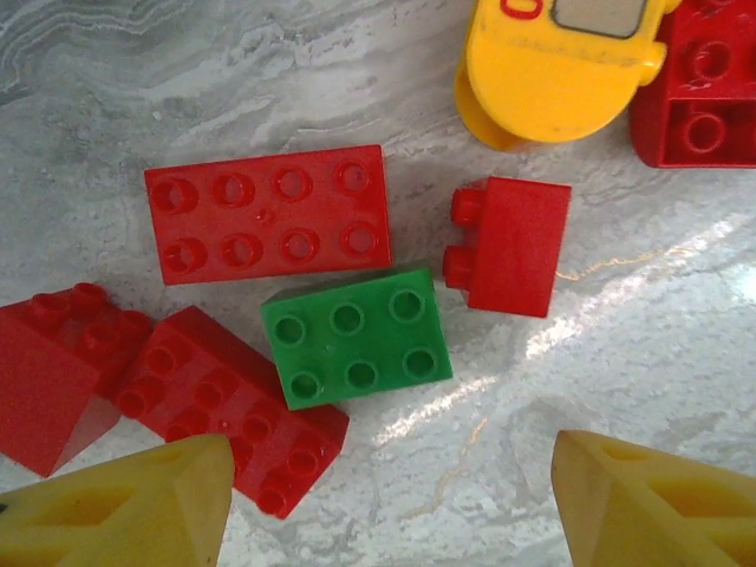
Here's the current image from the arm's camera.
Operator: If a tool sweeps the green six-stud plastic brick at (354, 337) leftward in the camera image, does the green six-stud plastic brick at (354, 337) get closer to the red sloped plastic brick at (47, 384)?
Robot: Yes
Operator: If the arm must grab whichever item is horizontally nearer the right edge of the image, which does it take, the red studded plastic brick at (706, 106) or the red sloped plastic brick at (47, 384)?
Robot: The red studded plastic brick
Operator: Sliding the red studded plastic brick at (706, 106) straight sideways in the image until it meets the green six-stud plastic brick at (354, 337), which direction would it travel: left or right?
Robot: Left
Operator: Which of the red studded plastic brick at (706, 106) or the green six-stud plastic brick at (354, 337) has the larger y coordinate if y increases upward in the image?
Robot: The red studded plastic brick
